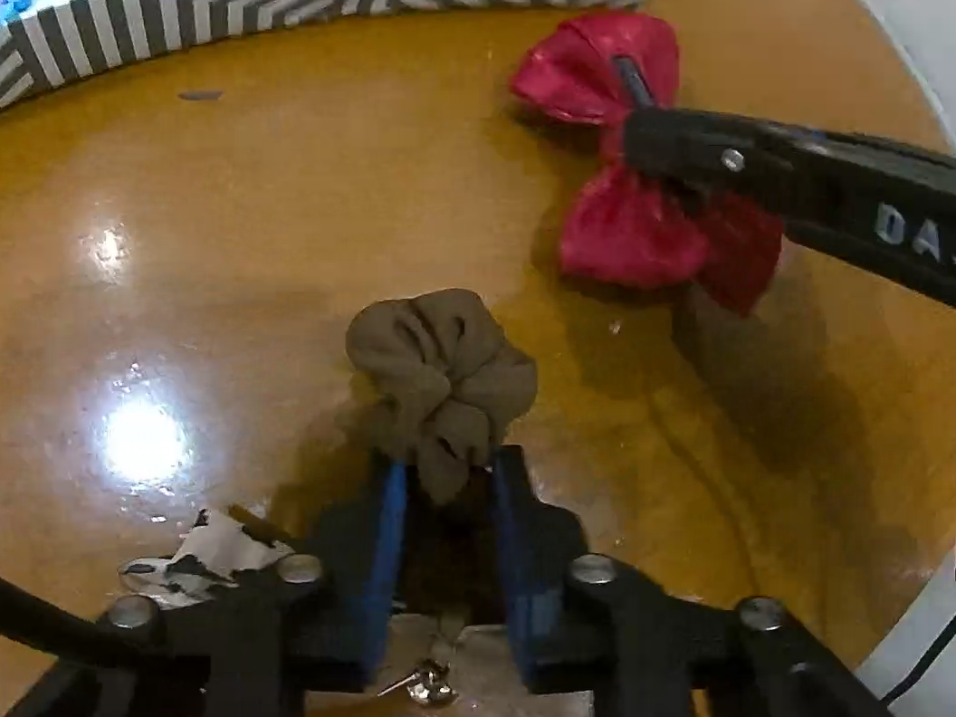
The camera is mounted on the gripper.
[INFO] gripper opening for the brown scrunchie at (447, 371): 3.9 cm
[INFO] sensor-to-brown scrunchie at (447, 371) distance: 11.0 cm
[INFO] lens-to-red bow at (628, 233) distance: 15.4 cm
